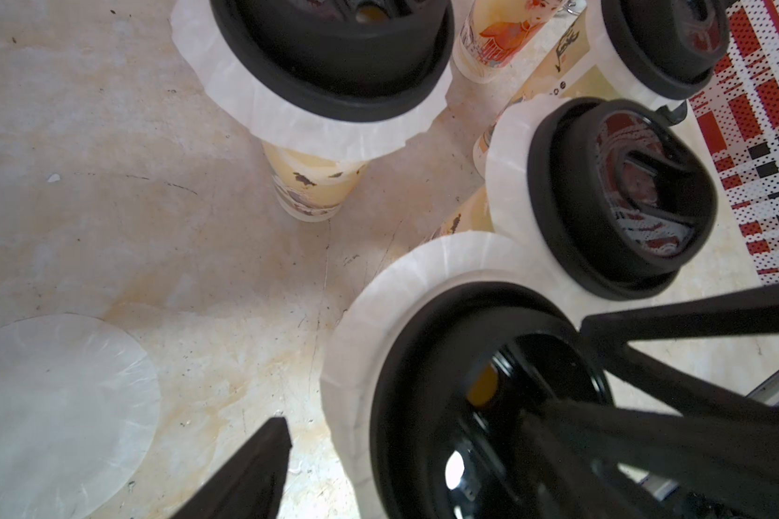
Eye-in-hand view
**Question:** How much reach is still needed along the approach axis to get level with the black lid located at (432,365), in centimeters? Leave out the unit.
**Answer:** 0.5

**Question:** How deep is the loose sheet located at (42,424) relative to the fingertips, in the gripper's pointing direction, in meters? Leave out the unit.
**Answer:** 0.066

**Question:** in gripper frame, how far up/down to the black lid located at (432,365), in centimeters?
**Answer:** 2.0 up

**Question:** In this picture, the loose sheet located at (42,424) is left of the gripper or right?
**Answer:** left

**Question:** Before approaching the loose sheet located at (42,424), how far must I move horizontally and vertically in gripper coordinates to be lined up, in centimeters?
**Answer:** 21.8 to the left and 8.6 down

